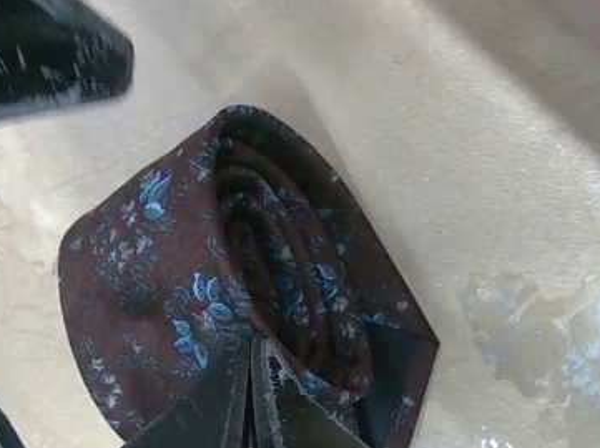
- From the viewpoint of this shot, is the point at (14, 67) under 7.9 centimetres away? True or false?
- False
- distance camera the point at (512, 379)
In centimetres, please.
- Around 19.0 centimetres
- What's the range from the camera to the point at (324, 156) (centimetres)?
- Around 21.2 centimetres
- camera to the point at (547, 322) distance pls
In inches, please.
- Around 7.3 inches
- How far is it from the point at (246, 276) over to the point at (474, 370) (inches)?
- Around 3.0 inches
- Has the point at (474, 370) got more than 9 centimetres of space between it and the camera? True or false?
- True
